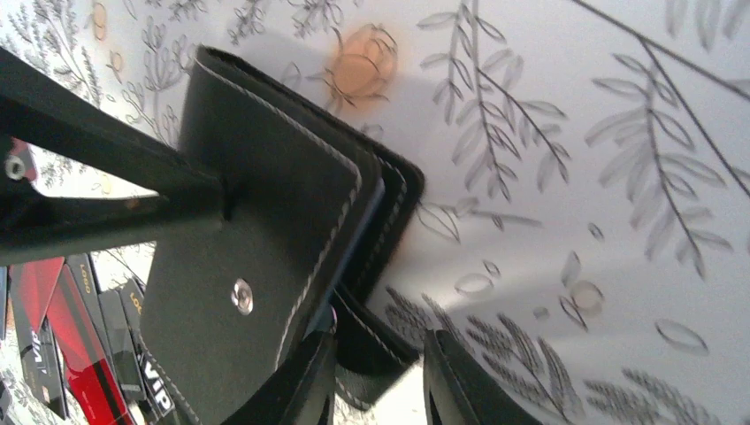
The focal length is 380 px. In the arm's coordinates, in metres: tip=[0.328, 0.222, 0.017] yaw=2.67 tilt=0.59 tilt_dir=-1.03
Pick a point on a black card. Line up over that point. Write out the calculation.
Black card: pixel (118, 331)
Going straight down, the gripper lands at: (390, 345)
Error right in the image ≈ -0.154 m
Error up in the image ≈ -0.034 m, after correcting for the viewing angle (in raw pixels, the point is above the landing spot)
Image right, in the arm's axes = (cos(yaw), sin(yaw)) = (cos(2.67), sin(2.67)) = (-0.891, 0.454)
Image up, in the arm's axes = (-sin(yaw), cos(yaw)) = (-0.454, -0.891)
Move = error right × image right + error up × image up = -0.154 × (-0.891, 0.454) + (-0.034) × (-0.454, -0.891) = (0.153, -0.040) m
New position = tip + move = (0.328, 0.222) + (0.153, -0.040) = (0.481, 0.182) m
Length of the move = √(0.153² + (-0.040)²) = 0.158 m
Lined up before moving (within 0.02 m)? 0.158 ≥ 0.02, so no
